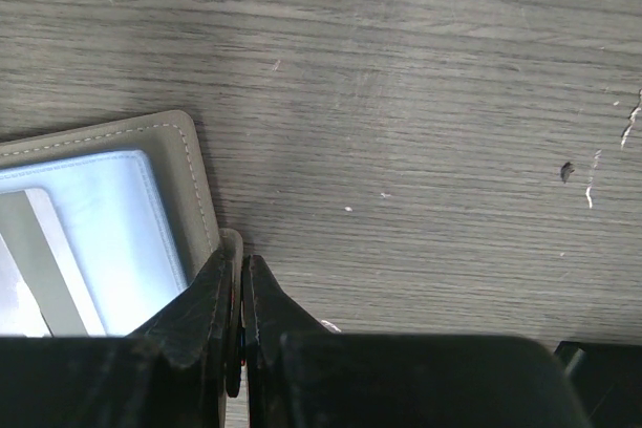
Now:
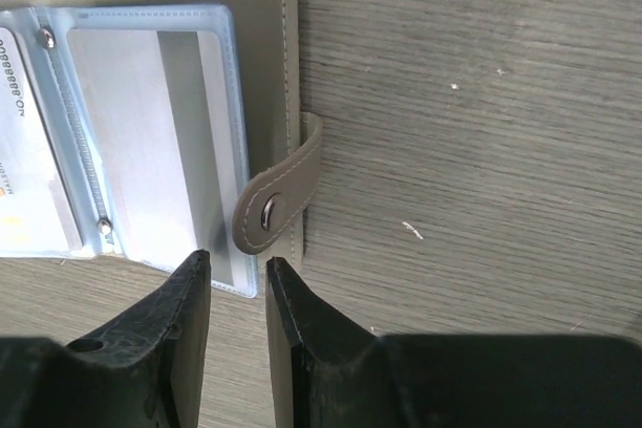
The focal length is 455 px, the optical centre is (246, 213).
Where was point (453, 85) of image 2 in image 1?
[347, 208]
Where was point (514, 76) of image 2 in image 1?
[395, 197]
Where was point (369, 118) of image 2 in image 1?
[279, 240]
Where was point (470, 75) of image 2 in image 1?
[360, 199]
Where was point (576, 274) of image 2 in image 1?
hidden
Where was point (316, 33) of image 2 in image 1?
[221, 176]
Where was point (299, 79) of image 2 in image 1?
[211, 214]
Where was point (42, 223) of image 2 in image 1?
out of view
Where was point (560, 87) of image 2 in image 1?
[432, 202]
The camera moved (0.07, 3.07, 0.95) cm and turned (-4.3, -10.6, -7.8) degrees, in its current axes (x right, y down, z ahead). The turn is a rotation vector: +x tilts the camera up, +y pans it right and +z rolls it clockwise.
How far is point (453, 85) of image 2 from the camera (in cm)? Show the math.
Same point in image 1: (347, 208)
Lens distortion: small
Without the rotation = (347, 208) rotated by (4.3, 10.6, 7.8) degrees = (443, 193)
Shift in y = 193 - 85 = 108 px
Pixels from centre = 193 - 213 = -20 px
Depth = (focal length * move down - pixels from centre * move ahead) / shift = (455 * 3.07 - (-20) * 0.95) / 108 = (1396.85 - (-19)) / 108 = 1415.85 / 108 = 13.1 cm
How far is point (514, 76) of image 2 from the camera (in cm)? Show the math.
Same point in image 1: (395, 197)
Lens distortion: small
Without the rotation = (395, 197) rotated by (4.3, 10.6, 7.8) degrees = (499, 188)
Shift in y = 188 - 76 = 112 px
Pixels from centre = 188 - 213 = -25 px
Depth = (focal length * move down - pixels from centre * move ahead) / shift = (455 * 3.07 - (-25) * 0.95) / 112 = (1396.85 - (-23.75)) / 112 = 1420.6 / 112 = 12.7 cm
